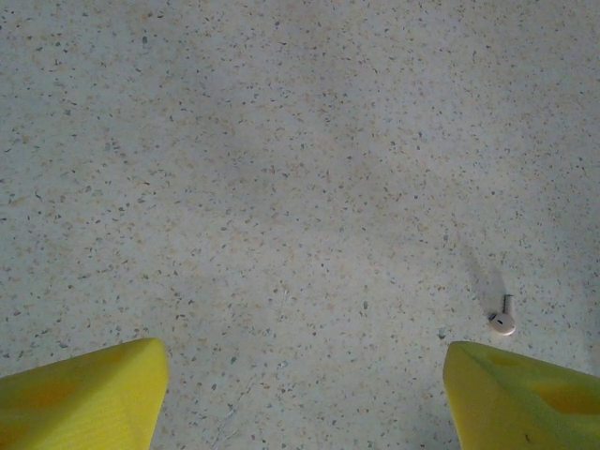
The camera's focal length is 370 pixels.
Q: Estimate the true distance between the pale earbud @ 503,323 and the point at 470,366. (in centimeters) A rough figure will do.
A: Approximately 23 cm.
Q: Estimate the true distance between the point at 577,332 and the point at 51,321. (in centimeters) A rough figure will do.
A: Approximately 38 cm.
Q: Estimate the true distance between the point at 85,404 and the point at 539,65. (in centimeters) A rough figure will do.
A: Approximately 42 cm.
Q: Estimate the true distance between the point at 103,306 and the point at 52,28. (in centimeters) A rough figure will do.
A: Approximately 18 cm.
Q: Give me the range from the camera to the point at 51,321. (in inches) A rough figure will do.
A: Somewhere near 8 in.
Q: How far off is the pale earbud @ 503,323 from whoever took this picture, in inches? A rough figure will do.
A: Roughly 11 in from the viewpoint.
